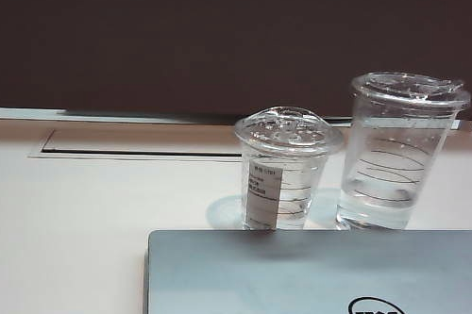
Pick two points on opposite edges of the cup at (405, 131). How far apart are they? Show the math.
True size ≈ 14.2 cm
Edge pixels: (395, 228), (412, 74)
Size in the image = sqrt((412 - 395)^2 + (228 - 74)^2) = 155 px
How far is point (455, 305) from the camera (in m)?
0.319
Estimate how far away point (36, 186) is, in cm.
49.9
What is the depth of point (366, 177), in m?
0.397
